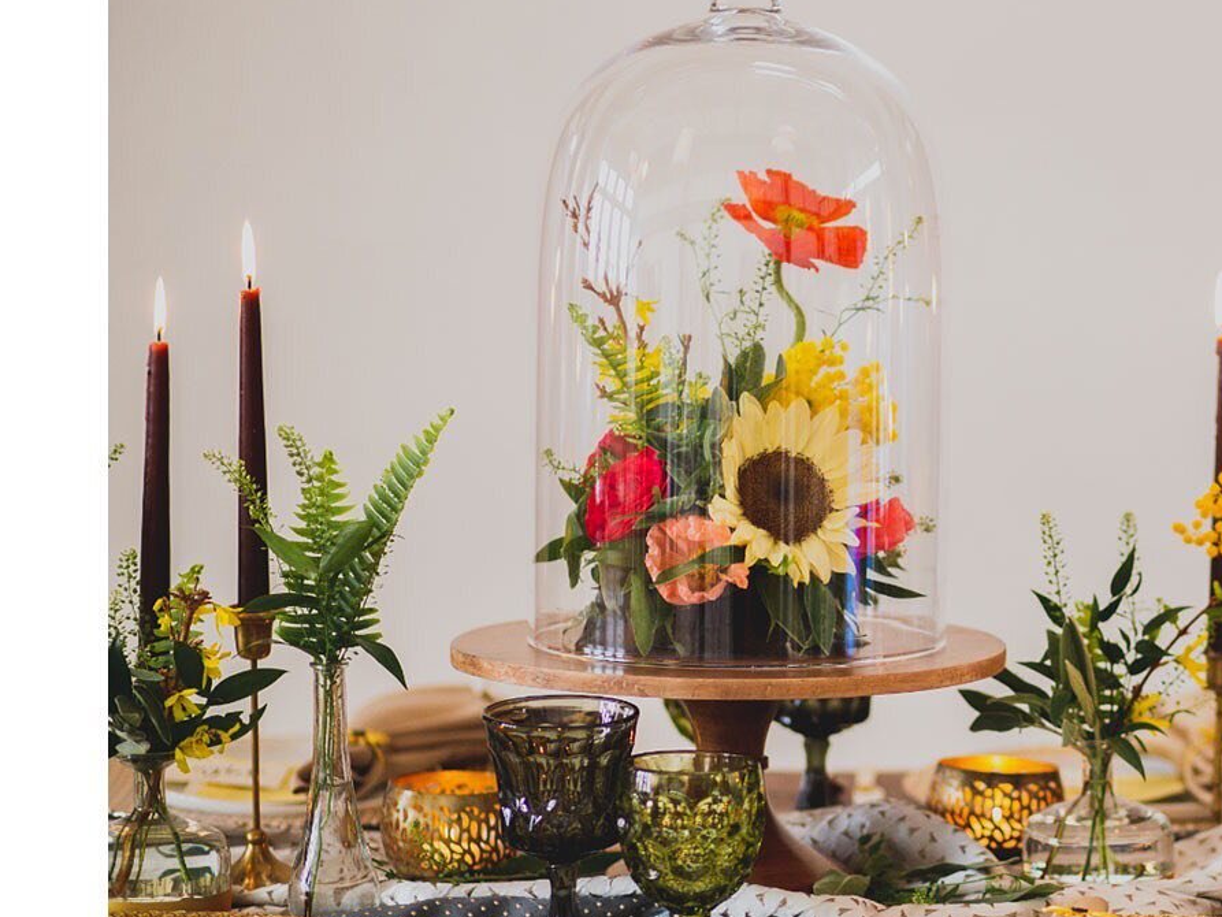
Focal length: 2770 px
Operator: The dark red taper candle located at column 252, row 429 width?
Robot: That'd be about 2 cm.
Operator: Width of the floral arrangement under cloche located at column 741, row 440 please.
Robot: About 24 cm, judging by the image.
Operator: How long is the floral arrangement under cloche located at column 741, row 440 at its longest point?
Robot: Somewhere around 34 cm.
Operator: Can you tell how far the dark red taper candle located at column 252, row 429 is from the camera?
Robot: 195 cm, roughly.
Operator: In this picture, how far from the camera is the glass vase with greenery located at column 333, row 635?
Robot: Roughly 185 cm.
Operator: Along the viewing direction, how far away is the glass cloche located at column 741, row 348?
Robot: Estimated at 199 cm.
